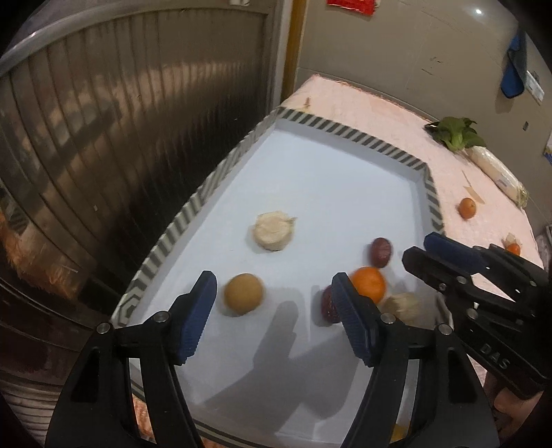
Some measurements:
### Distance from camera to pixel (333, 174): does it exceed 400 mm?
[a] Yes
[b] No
b

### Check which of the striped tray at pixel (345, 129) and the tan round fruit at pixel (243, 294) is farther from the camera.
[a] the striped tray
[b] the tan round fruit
a

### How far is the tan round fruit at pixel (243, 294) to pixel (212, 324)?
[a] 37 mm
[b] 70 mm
a

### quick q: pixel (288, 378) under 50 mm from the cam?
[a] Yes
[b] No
b

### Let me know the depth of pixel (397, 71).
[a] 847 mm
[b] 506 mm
b

